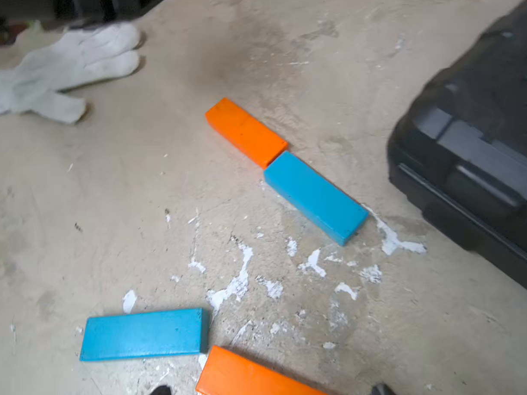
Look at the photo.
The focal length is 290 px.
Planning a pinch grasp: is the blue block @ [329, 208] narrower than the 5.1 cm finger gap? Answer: Yep
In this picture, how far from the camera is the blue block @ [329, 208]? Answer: Approximately 22.8 cm
